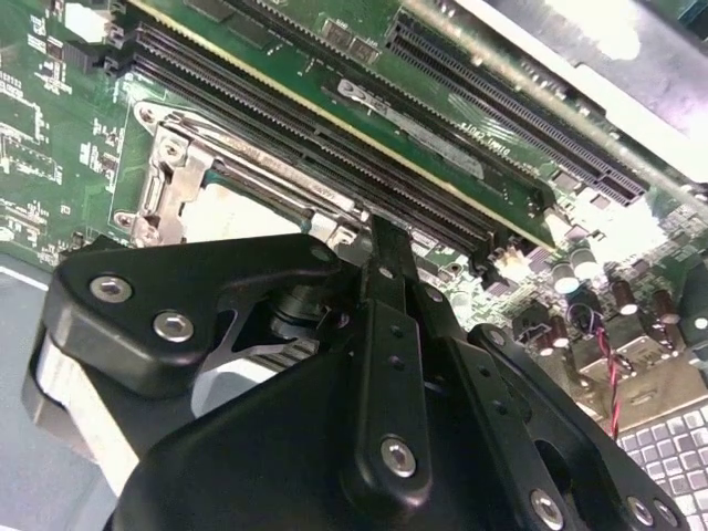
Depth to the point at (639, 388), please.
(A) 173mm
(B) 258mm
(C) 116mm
(A) 173mm
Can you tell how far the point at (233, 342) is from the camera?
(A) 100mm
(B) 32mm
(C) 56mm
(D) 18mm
(A) 100mm
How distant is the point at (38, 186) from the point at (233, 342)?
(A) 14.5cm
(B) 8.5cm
(A) 14.5cm
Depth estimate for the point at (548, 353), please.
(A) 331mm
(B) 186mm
(B) 186mm
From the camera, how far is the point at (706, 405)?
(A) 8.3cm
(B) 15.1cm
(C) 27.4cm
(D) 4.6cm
(B) 15.1cm
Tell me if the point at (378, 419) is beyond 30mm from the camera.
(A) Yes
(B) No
(A) Yes
